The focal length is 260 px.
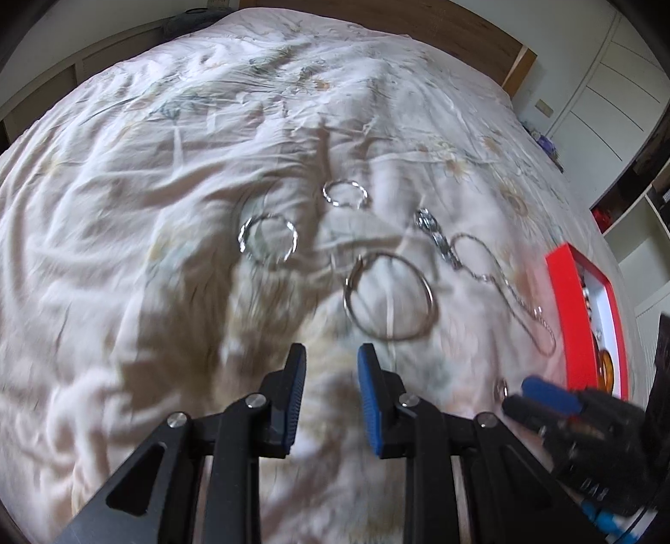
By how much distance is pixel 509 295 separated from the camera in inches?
8.23

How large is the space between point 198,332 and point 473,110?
845 millimetres

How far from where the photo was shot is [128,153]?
16.1 cm

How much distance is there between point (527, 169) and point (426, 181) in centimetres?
38.6

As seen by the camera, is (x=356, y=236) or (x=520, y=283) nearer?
(x=356, y=236)

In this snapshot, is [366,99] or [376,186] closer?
[376,186]

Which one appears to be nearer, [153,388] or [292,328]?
[153,388]

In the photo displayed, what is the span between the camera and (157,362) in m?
0.10

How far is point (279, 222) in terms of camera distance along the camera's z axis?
0.18m

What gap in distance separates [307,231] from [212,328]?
3.70 inches

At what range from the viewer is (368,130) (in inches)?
10.57

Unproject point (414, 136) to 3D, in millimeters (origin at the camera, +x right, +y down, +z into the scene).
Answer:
(108, -187, 316)

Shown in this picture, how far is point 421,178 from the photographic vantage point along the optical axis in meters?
0.26

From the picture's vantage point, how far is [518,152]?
0.49 m

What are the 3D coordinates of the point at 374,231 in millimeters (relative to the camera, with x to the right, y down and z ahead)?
(31, -32, 206)

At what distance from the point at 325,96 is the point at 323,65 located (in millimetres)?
261

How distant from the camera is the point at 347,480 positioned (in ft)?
0.37
